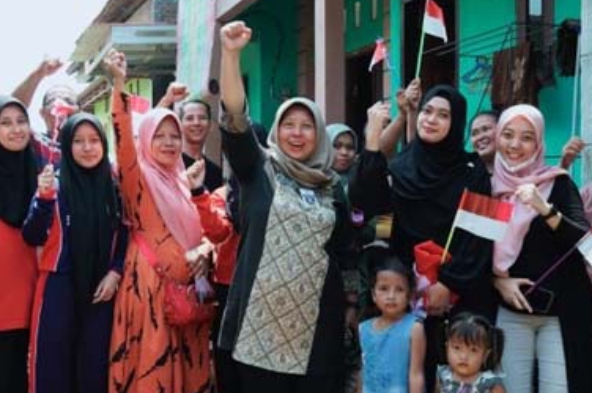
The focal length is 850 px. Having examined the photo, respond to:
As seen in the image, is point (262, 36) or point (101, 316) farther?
point (262, 36)

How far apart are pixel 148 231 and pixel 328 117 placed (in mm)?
4294

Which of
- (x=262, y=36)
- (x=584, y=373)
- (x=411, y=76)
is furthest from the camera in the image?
(x=262, y=36)

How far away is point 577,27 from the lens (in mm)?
5085

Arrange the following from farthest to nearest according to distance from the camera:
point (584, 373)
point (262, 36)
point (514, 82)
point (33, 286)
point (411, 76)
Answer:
point (262, 36) > point (411, 76) > point (514, 82) > point (33, 286) > point (584, 373)

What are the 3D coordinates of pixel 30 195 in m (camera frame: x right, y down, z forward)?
(-1.13, 0.00, 3.71)

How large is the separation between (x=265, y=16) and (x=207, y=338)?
28.3ft

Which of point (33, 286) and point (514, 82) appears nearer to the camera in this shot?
point (33, 286)

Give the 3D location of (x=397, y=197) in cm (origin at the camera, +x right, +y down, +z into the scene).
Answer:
(41, 0, 342)

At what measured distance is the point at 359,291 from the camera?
12.2 ft

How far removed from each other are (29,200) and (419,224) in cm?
167

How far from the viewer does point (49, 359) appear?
3643 millimetres

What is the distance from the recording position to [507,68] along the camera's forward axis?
18.7ft

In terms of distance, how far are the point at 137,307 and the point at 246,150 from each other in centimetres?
94

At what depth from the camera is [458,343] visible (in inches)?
117

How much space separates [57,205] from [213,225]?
2.31 feet

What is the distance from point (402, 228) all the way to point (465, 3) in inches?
138

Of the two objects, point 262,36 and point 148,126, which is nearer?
point 148,126

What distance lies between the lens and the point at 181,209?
3828 mm

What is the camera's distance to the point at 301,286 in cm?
334

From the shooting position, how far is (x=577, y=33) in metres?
5.11

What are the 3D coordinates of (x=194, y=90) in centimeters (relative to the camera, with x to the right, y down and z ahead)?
(-118, -123, 1005)

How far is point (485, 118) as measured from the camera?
12.4ft
